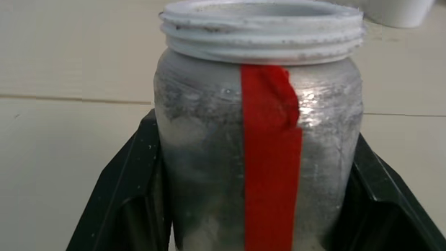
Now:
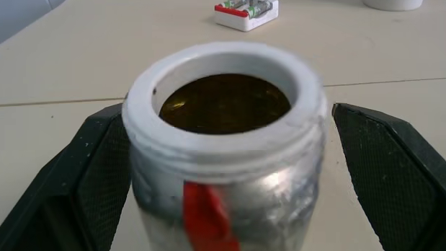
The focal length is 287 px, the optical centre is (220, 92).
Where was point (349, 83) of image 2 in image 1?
hidden
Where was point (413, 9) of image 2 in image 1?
[413, 27]
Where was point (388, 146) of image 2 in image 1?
on the gripper
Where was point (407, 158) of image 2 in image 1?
on the gripper
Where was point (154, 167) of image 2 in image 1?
on the gripper
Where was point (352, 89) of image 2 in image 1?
hidden
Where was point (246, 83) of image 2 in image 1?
moved
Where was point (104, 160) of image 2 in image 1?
on the gripper
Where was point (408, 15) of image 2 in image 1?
[408, 35]
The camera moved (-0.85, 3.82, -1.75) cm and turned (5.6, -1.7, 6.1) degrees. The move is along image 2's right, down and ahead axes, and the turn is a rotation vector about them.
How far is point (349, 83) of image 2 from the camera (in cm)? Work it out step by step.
Match in image 1: hidden, so can't triangulate
Depth by eye ≈ 24.2 cm
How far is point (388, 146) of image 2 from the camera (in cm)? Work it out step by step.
Match in image 1: it moves with the camera, so can't triangulate
Depth by eye ≈ 6.9 cm
